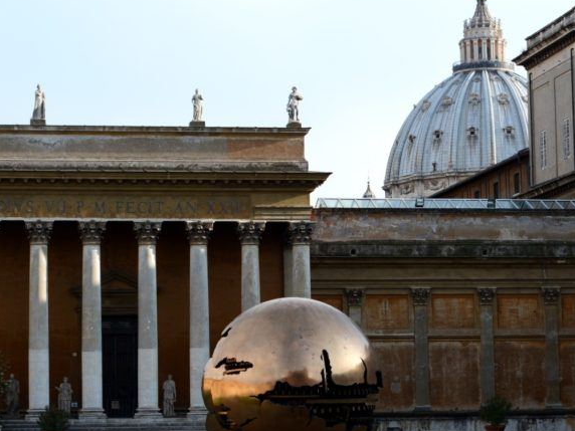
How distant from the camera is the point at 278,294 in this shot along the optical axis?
6347 centimetres

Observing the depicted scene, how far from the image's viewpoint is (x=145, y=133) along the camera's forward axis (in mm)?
61616

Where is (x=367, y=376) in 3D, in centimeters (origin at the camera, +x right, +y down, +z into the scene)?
(115, 232, 2561)

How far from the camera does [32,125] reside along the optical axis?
60.9 metres

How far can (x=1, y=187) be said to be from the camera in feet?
196

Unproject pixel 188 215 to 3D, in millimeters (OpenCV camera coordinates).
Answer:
(-3399, 0, 60824)

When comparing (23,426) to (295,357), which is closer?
(295,357)

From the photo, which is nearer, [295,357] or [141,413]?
[295,357]

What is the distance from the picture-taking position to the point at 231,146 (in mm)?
61951

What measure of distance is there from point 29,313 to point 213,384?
35.1 metres

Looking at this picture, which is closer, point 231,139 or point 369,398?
point 369,398

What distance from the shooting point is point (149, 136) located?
2428 inches

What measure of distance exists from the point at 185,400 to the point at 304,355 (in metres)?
37.9

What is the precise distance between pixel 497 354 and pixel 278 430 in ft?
137

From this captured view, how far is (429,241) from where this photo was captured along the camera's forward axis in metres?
65.6

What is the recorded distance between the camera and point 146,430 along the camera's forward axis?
5822 cm

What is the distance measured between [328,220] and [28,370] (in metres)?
12.5

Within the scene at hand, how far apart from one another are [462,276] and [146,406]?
536 inches

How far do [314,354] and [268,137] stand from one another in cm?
3730

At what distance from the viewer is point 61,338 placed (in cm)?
6245

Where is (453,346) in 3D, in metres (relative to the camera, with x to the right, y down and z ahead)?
(6.17, 4.85, 65.92)
